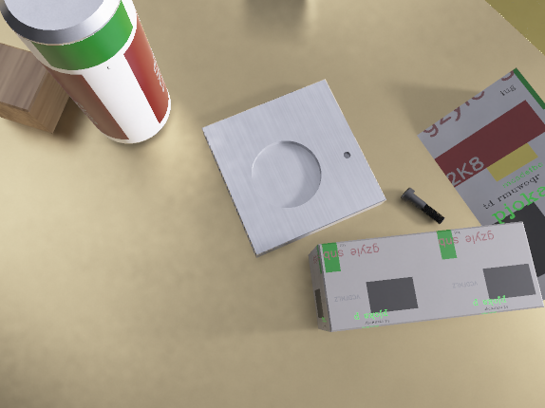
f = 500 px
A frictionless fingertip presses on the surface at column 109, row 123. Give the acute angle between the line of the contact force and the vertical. 90°.
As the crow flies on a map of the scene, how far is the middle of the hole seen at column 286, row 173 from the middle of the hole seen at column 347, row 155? 41 mm.
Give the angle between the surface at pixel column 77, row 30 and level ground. 44°.
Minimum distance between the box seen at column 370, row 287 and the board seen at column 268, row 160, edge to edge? 11 mm.
